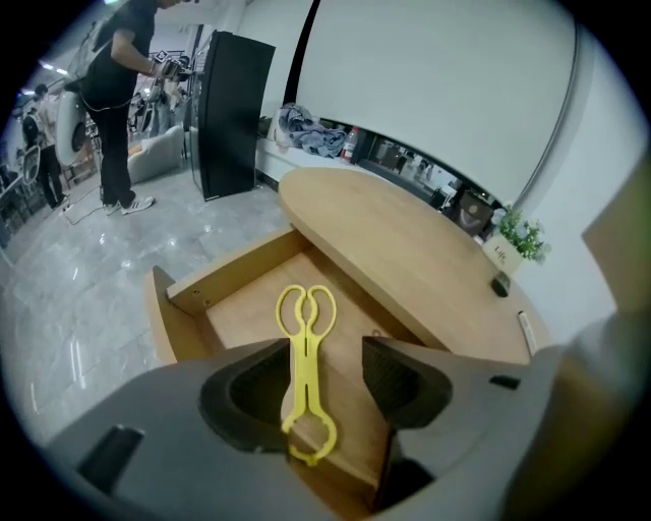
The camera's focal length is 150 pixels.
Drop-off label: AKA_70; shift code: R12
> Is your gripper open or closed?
Open
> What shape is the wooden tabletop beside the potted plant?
Rounded, like an oval
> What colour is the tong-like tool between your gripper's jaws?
The tong-like tool is yellow.
> Estimate how far from the lens point (229, 320) is. Use mm. Format: JSON
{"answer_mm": 183}
> Give the depth of the open wooden drawer at (234, 275) relative to the camera. Use mm. Format: JSON
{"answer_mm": 189}
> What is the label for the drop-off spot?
The drop-off label is AKA_70.
